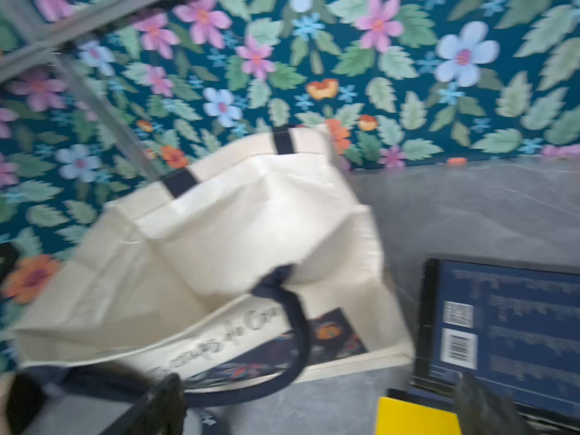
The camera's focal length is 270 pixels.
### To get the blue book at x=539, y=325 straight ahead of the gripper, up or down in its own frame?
down

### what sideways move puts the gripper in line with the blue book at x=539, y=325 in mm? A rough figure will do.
right by 240

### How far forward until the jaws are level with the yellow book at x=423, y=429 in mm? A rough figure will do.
93

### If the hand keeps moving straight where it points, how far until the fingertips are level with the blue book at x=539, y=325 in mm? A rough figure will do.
156

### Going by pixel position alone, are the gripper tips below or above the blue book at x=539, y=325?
below

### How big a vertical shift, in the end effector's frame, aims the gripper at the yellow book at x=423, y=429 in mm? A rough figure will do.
down by 185

